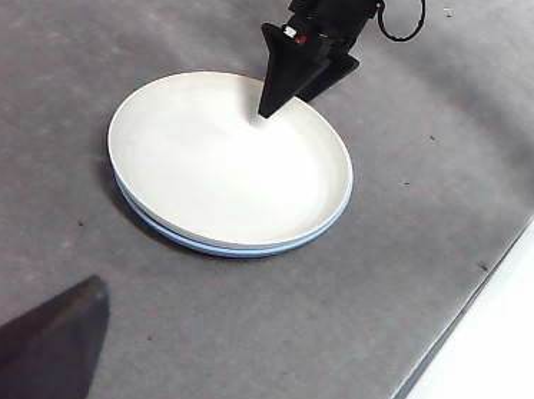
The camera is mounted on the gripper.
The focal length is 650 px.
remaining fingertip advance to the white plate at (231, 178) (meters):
0.394
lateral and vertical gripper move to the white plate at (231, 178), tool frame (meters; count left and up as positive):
[0.103, -0.154]
